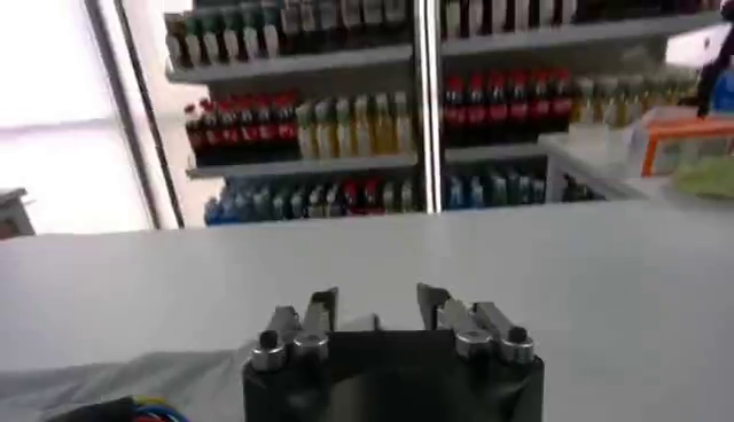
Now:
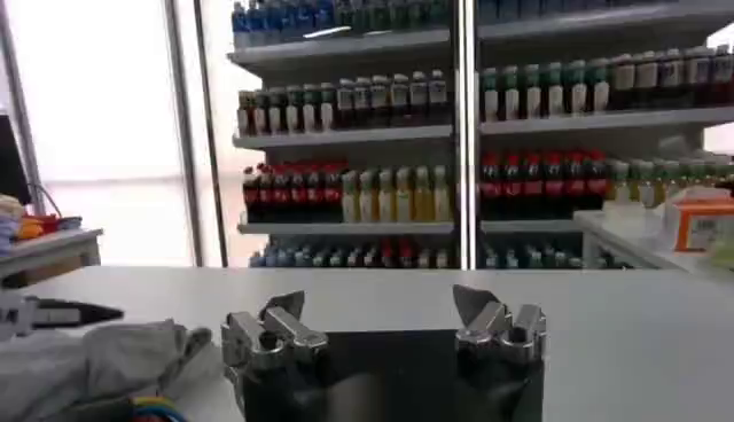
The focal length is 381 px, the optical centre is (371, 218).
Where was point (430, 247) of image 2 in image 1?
[394, 178]
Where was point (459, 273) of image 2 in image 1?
[426, 218]
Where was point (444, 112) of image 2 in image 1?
[402, 32]
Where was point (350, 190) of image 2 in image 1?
[306, 125]
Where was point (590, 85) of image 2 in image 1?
out of view
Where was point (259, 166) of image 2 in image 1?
[202, 103]
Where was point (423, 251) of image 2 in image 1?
[387, 184]
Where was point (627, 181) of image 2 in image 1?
[592, 100]
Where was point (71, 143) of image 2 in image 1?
out of view
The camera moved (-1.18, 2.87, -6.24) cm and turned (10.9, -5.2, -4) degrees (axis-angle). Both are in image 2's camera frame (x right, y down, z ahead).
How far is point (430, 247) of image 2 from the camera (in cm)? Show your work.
Same point in image 1: (394, 178)
Lens distortion: small
With the camera's turn undone = (394, 178) rotated by (-10.9, 5.2, 4) degrees = (429, 254)
Shift in y = 254 − 247 = 7 px, too small to triangulate
Depth ≈ 160.6 cm
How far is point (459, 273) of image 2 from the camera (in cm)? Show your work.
Same point in image 1: (426, 218)
Lens distortion: small
With the camera's turn undone = (426, 218) rotated by (-10.9, 5.2, 4) degrees = (461, 297)
Shift in y = 297 − 273 = 24 px
Pixels from centre = 297 − 218 = 79 px
Depth = (focal length × move down − pixels from centre × move ahead) ÷ shift = (381 × 2.87 − 79 × (-6.24)) ÷ 24 = (1093.47 − (-492.96)) ÷ 24 = 1586.43 ÷ 24 = 66.1 cm
